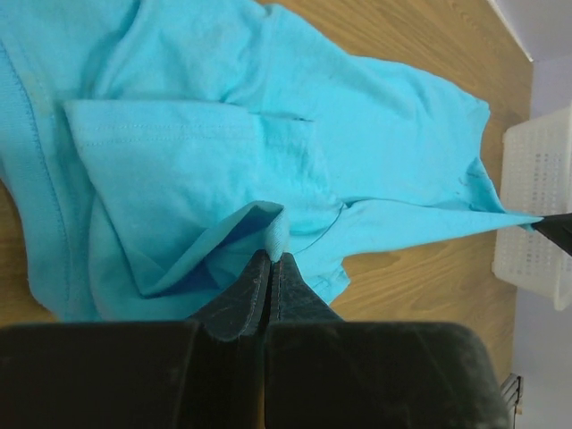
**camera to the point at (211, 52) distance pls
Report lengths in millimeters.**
about 193 mm

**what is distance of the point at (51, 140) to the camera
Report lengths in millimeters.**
about 145 mm

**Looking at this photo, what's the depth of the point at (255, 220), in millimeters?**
about 155 mm

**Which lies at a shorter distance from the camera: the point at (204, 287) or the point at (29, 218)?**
the point at (29, 218)

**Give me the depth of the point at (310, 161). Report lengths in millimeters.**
about 252 mm

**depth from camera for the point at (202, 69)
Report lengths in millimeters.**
about 189 mm

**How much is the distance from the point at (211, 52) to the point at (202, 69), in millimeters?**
about 13 mm

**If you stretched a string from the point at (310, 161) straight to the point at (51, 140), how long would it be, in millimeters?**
about 158 mm

